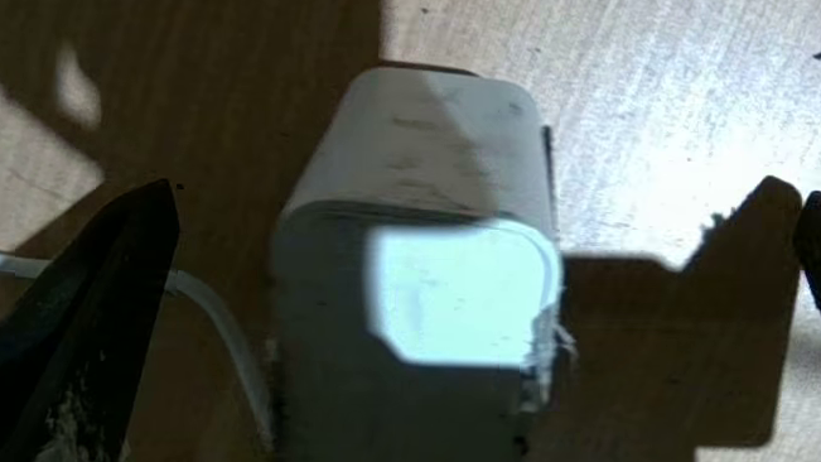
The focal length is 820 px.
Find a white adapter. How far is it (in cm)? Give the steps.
Location: (415, 254)
Edges: (277, 322), (554, 350)
Span in pixels = sqrt((554 - 277)^2 + (350 - 322)^2) = 278 px
Physical span: about 2.9 cm
Distance = focal length * physical span / span in pixels = 820 * 2.9 / 278 = 8.6 cm
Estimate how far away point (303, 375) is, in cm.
8.6
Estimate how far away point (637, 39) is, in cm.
12.7
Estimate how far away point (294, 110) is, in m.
0.132
